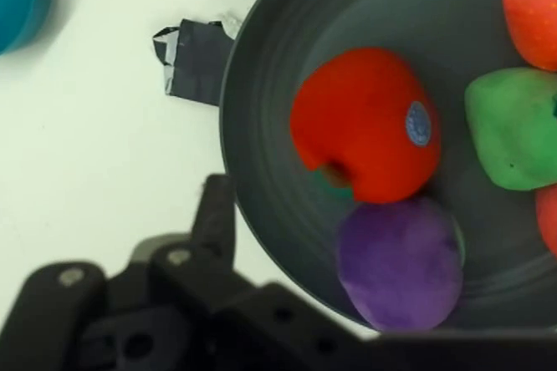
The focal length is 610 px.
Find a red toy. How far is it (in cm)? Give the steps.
Pixel: (364, 113)
Edges: (330, 61), (402, 199)
Size in the image = sqrt((402 - 330)**2 + (199 - 61)**2) = 156 px
Real size ~ 8.2 cm
Depth = focal length * real size / size in the image = 610 * 8.2 / 156 = 32.1 cm
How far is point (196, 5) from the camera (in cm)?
38.6
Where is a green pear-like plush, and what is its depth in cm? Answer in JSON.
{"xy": [539, 119], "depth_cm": 27.4}
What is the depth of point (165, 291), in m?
0.109
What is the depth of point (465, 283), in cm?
37.1
